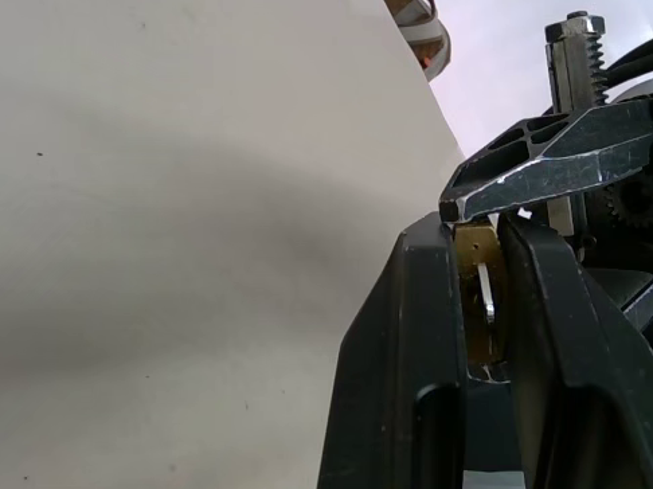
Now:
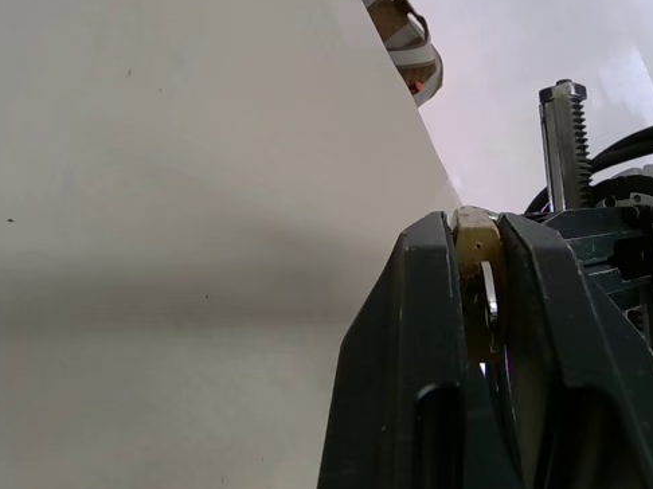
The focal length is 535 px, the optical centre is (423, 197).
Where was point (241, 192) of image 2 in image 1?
[258, 148]
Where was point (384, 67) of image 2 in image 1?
[394, 37]
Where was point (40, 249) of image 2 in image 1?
[67, 189]
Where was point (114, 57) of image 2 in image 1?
[129, 11]
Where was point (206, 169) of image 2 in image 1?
[223, 124]
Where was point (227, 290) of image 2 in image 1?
[248, 240]
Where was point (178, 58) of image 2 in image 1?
[191, 16]
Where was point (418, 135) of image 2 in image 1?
[429, 104]
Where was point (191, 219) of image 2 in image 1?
[211, 171]
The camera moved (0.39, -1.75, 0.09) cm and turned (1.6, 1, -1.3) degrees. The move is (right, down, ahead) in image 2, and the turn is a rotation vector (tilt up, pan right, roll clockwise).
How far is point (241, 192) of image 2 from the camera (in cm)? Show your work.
In image 1: (258, 148)
Lens distortion: small
Without the rotation = (258, 148) rotated by (-1.6, -1, 1.3) degrees = (249, 159)
Shift in y = 159 - 192 = -33 px
Pixels from centre = 159 - 197 = -38 px
Depth = (focal length × move down - pixels from centre × move ahead) / shift = (535 × (-1.75) - (-38) × 0.09) / (-33) = (-936.25 - (-3.42)) / (-33) = -932.83 / (-33) = 28.3 cm
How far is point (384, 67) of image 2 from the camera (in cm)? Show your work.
In image 1: (394, 37)
Lens distortion: small
Without the rotation = (394, 37) rotated by (-1.6, -1, 1.3) degrees = (388, 52)
Shift in y = 52 - 67 = -15 px
Pixels from centre = 52 - 197 = -145 px
Depth = (focal length × move down - pixels from centre × move ahead) / shift = (535 × (-1.75) - (-145) × 0.09) / (-15) = (-936.25 - (-13.05)) / (-15) = -923.2 / (-15) = 61.5 cm
